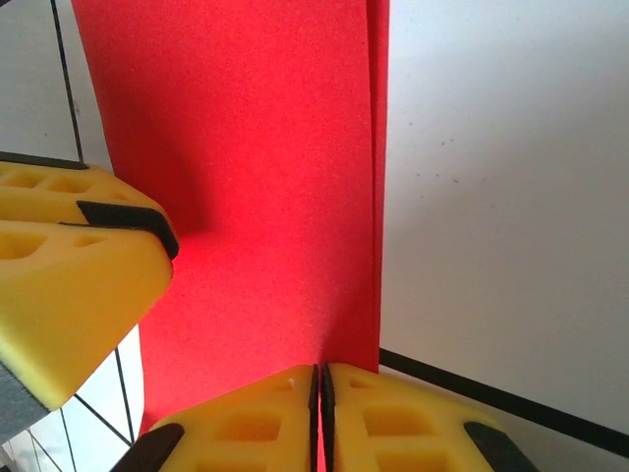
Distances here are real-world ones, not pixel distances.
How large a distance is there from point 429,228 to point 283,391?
0.137 ft

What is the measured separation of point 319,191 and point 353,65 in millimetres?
24

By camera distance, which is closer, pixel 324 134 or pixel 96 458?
pixel 324 134

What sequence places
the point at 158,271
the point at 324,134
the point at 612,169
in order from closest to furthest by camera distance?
the point at 612,169 < the point at 324,134 < the point at 158,271

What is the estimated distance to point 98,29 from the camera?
0.11 meters

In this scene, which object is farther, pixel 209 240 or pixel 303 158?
pixel 209 240

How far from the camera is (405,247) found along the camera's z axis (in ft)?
0.24

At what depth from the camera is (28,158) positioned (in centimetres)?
11.6

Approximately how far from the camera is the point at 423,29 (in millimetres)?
62

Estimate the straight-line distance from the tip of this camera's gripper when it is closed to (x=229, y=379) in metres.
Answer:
0.04

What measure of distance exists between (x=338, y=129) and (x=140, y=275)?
58 mm

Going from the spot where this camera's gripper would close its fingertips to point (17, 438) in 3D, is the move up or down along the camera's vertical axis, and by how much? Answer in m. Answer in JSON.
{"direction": "down", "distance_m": 0.158}

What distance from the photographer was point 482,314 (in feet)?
0.22

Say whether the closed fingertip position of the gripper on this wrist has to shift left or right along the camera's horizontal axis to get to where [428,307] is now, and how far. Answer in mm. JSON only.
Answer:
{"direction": "right", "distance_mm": 19}

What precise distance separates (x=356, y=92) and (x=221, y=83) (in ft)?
0.12

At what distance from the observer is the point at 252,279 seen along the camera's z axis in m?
0.10

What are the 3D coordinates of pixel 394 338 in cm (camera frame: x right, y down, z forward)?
(1.7, 2.0, 8.0)

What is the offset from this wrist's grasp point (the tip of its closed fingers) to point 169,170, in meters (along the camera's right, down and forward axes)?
(-0.044, -0.054, 0.018)

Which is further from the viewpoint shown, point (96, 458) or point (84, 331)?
point (96, 458)

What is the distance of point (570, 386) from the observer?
2.41 inches

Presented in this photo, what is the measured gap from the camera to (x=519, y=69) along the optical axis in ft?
0.18

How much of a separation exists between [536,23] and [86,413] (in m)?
0.27

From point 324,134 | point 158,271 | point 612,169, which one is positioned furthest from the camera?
point 158,271

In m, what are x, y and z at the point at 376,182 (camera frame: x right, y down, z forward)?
(0.012, -0.011, 0.073)

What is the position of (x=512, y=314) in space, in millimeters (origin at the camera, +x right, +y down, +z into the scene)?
(33, 12, 64)

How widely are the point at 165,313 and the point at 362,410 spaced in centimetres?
8.7

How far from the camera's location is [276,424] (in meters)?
0.07
